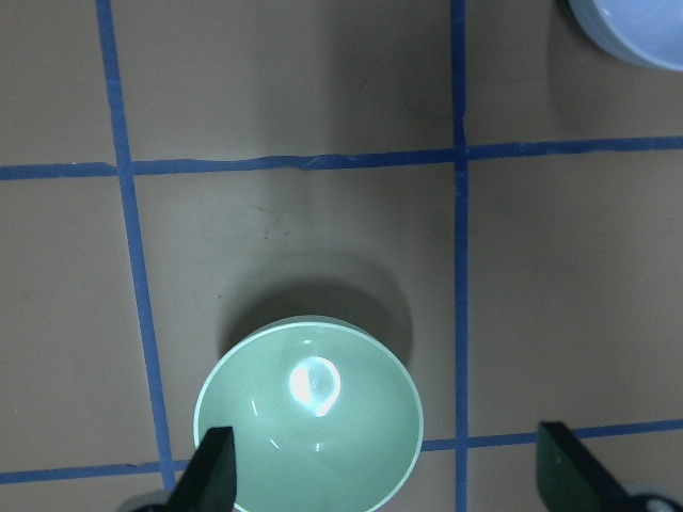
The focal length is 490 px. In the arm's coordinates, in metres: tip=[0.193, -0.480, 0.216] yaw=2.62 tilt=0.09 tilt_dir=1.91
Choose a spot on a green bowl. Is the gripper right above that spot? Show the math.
Green bowl: at (321, 405)
Spot straight below the gripper: (343, 285)
Gap right in the picture: about -0.019 m
Gap up in the picture: about -0.095 m
Picture right, in the arm's axes = (cos(yaw), sin(yaw)) = (cos(2.62), sin(2.62)) = (-0.867, 0.498)
Picture up, in the arm's axes = (-sin(yaw), cos(yaw)) = (-0.498, -0.867)
Move = gap right * picture right + gap up * picture up = -0.019 * (-0.867, 0.498) + (-0.095) * (-0.498, -0.867) = (0.064, 0.073) m
Target = tip + move = (0.193, -0.480) + (0.064, 0.073) = (0.257, -0.407) m
Distance to move = sqrt(0.064^2 + 0.073^2) = 0.097 m
Lined up (within 0.02 m)? 0.097 >= 0.02, so no
